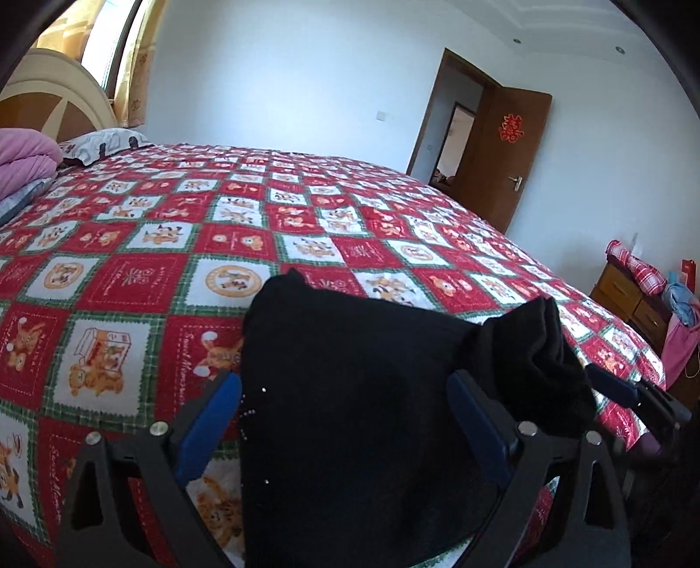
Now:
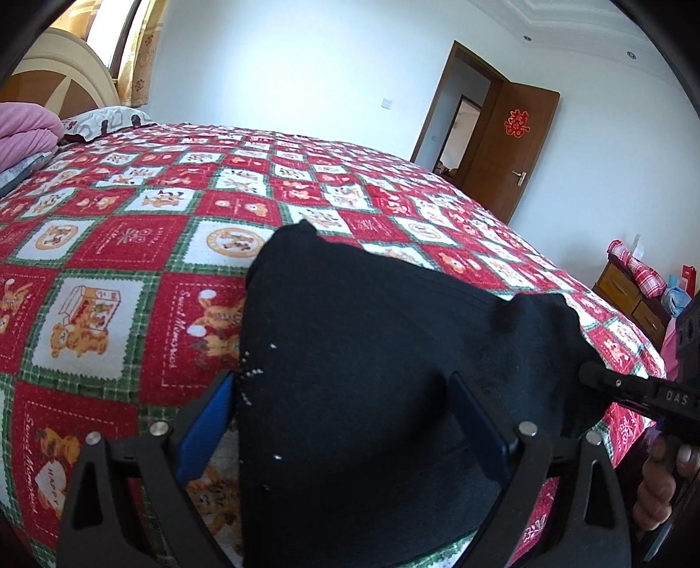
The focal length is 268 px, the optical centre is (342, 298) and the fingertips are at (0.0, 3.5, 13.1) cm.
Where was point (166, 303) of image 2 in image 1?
[172, 345]
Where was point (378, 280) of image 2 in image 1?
[362, 322]
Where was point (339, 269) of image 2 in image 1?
[325, 317]
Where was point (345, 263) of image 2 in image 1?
[331, 310]
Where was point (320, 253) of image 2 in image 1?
[308, 301]
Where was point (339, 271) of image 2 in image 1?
[325, 318]
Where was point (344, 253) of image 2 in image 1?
[330, 299]
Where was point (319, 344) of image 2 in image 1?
[309, 385]
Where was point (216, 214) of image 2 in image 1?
[214, 251]
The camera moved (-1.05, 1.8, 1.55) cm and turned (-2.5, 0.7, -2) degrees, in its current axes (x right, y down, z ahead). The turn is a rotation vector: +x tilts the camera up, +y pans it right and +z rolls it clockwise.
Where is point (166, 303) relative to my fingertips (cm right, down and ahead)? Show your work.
Match in image 1: (172, 345)
Lens distortion: too large to triangulate
Depth by eye ~ 13.7 cm
Right of the camera ~ -10.7 cm
Down from the camera ~ 0.3 cm
Offset = (right, down, depth) - fingertips = (-10.7, 0.3, 13.7) - (0.0, 3.5, 13.1) = (-10.7, -3.2, 0.6) cm
Is that point where the fingertips would close? no
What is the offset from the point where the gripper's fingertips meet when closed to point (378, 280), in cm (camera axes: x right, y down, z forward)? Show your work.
Match in image 1: (362, 322)
Lens distortion: small
With the camera's turn undone = (362, 322) rotated by (2.5, -0.7, 2) degrees = (358, 311)
Disparity in y = 311 - 280 = 31 px
Pixels from centre = 311 - 298 = 13 px
Depth = (focal length * move down - pixels from centre * move ahead) / disparity = (268 * 1.8 - 13 * 1.55) / 31 = (482.4 - 20.15) / 31 = 462.25 / 31 = 14.9 cm
Right of the camera = (x - centre x) * depth / focal length = (378 - 342) * 14.9 / 268 = 2.0 cm
Down from the camera = (y - centre y) * depth / focal length = (280 - 298) * 14.9 / 268 = -1.0 cm
Offset = (right, down, depth) - fingertips = (2.0, -1.0, 14.9) - (0.0, 3.5, 13.1) = (2.0, -4.5, 1.8) cm
Is that point where the fingertips would close? no
